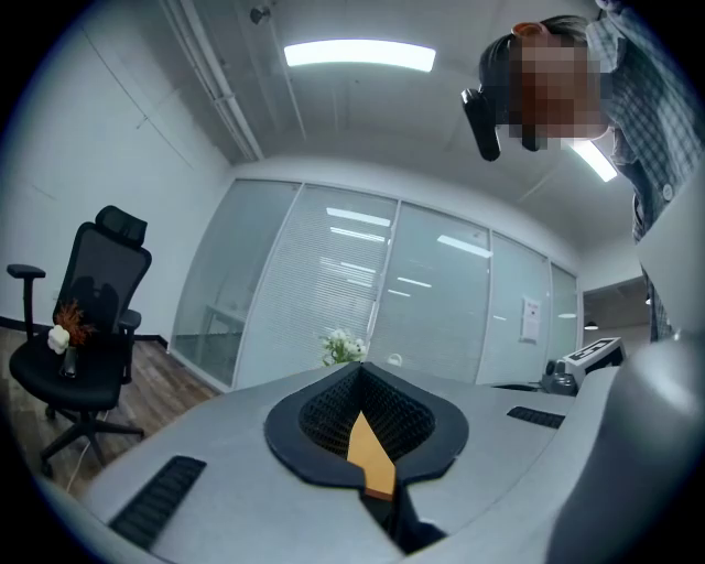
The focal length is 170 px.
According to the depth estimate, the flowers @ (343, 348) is 0.60 m from the camera.
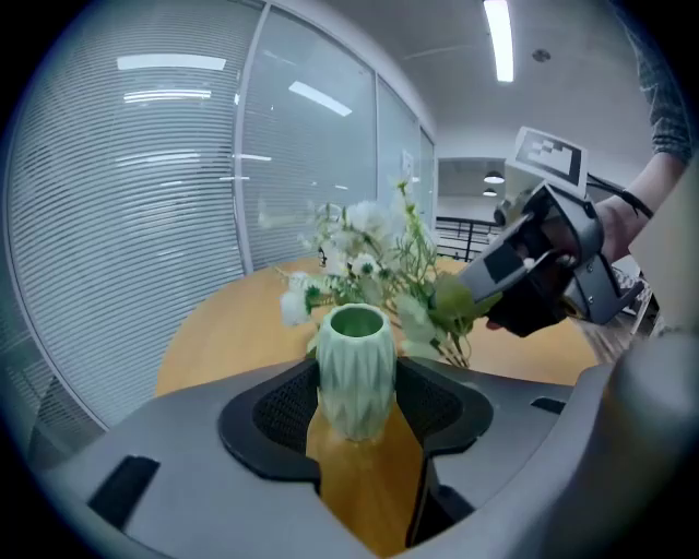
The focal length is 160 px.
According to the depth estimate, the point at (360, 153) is 1.06 m from the camera.
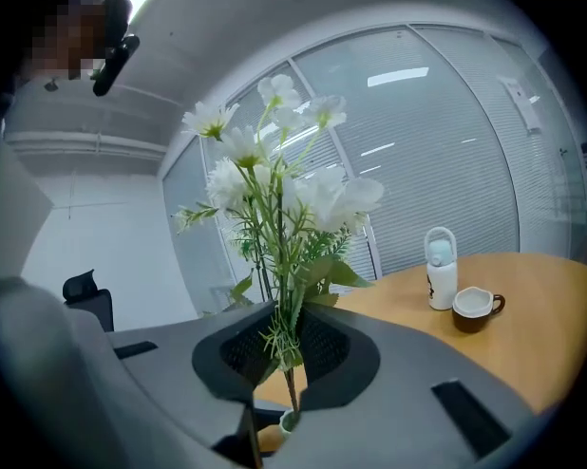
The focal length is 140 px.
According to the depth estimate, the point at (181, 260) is 1.55 m from the camera.
